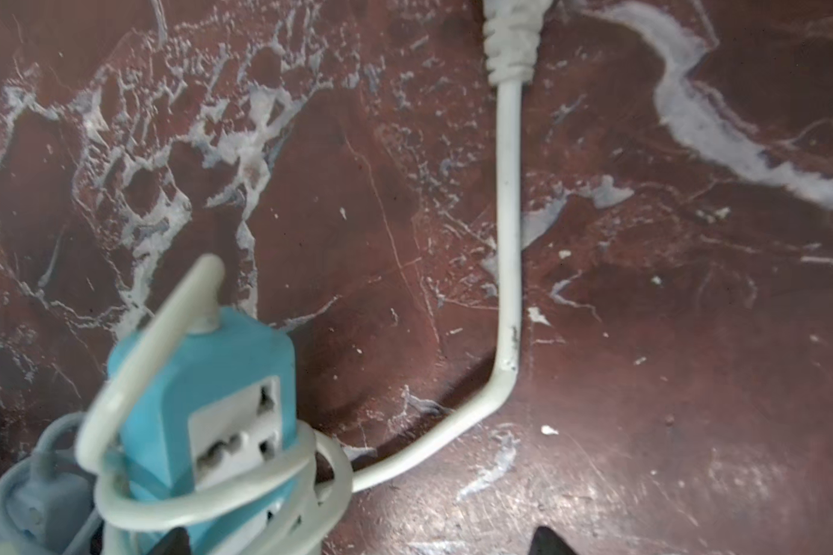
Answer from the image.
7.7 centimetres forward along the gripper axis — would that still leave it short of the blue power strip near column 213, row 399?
No.
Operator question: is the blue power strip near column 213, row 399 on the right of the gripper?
No.
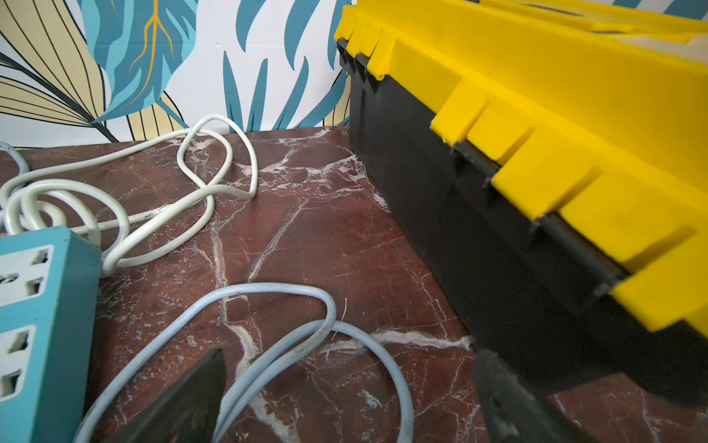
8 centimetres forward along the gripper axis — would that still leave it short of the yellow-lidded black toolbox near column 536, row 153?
No.
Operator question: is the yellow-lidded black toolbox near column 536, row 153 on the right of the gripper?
Yes.
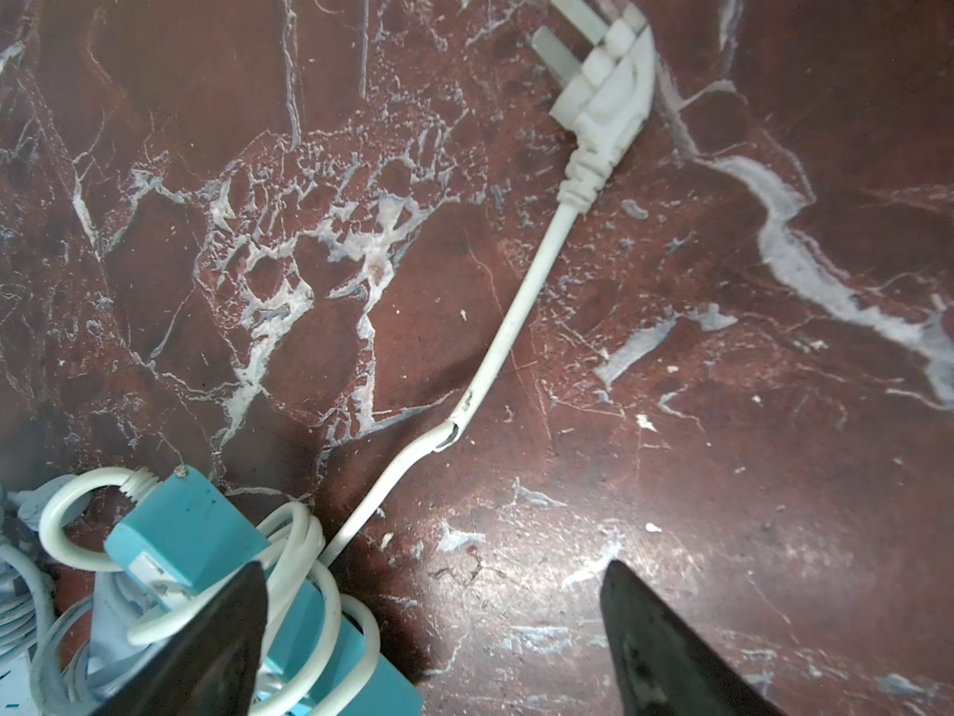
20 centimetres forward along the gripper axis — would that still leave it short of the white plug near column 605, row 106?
No.
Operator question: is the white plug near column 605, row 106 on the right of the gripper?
Yes.
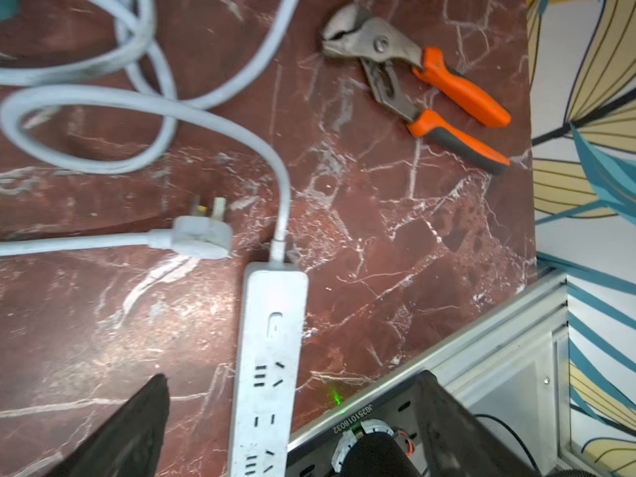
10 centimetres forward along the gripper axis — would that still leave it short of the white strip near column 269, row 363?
No.
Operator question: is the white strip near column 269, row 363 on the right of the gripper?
No.
